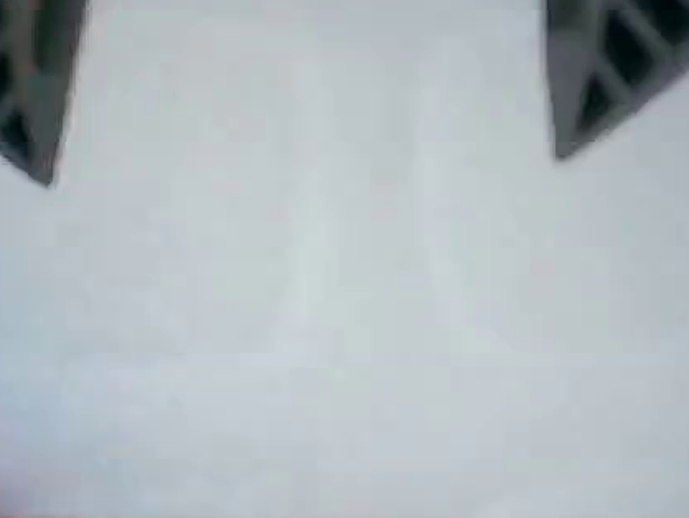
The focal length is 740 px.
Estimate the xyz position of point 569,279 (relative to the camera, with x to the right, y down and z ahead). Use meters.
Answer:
(0.062, 0.006, 0.212)

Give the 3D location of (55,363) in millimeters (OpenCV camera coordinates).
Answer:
(-88, 32, 219)

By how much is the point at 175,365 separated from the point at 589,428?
12.5 cm

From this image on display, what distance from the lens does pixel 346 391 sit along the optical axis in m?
0.223

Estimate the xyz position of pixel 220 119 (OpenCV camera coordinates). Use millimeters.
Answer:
(-33, -37, 198)

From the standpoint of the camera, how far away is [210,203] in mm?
205

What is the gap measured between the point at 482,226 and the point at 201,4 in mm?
94

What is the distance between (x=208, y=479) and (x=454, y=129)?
0.130 meters

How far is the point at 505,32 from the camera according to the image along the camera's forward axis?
19.3 centimetres

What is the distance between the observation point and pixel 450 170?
0.666 ft

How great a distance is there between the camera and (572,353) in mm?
219

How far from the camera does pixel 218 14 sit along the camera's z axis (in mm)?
191

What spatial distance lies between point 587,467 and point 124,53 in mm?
179

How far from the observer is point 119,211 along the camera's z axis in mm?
205

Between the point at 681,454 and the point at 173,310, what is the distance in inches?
6.19

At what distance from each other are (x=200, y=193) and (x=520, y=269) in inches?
3.58

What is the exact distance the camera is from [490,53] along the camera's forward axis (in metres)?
0.194

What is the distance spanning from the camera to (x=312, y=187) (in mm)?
204
